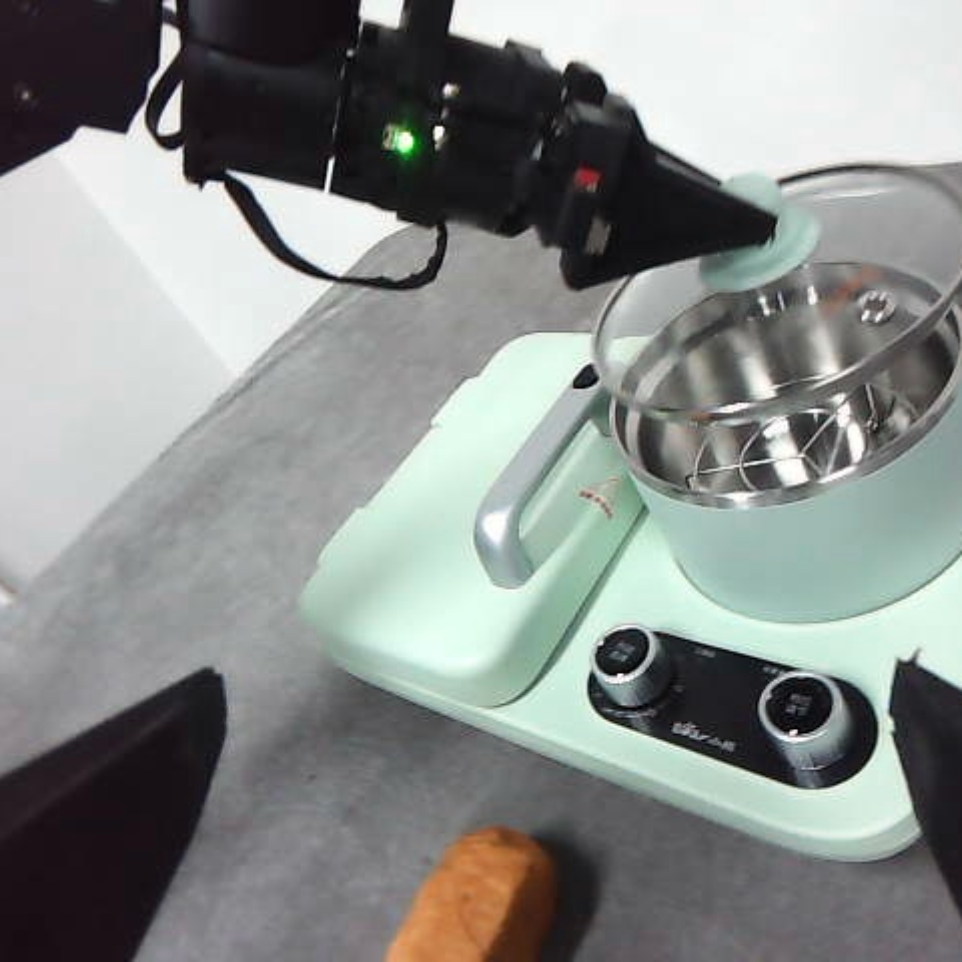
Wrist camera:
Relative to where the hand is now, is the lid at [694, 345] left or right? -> right
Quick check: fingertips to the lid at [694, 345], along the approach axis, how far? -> approximately 30 cm
